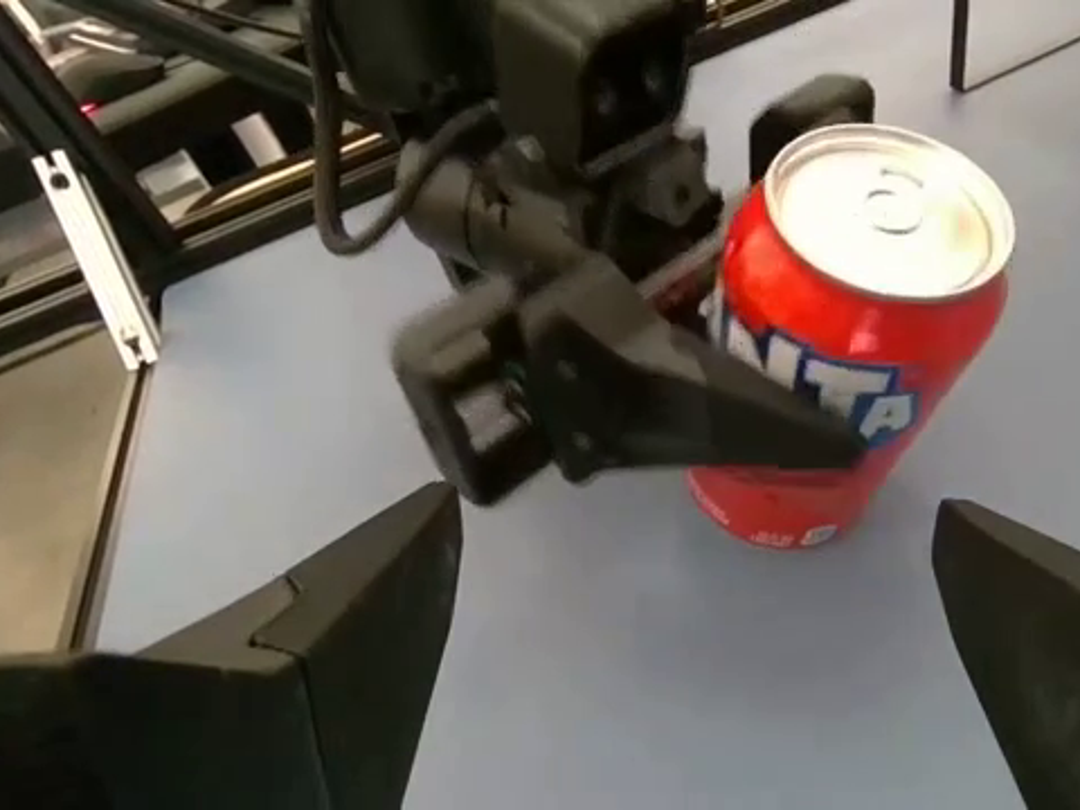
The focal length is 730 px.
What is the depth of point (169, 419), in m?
0.399
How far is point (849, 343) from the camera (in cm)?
14.9
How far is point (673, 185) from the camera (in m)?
0.218
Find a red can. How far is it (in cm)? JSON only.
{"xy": [856, 304], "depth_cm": 14.5}
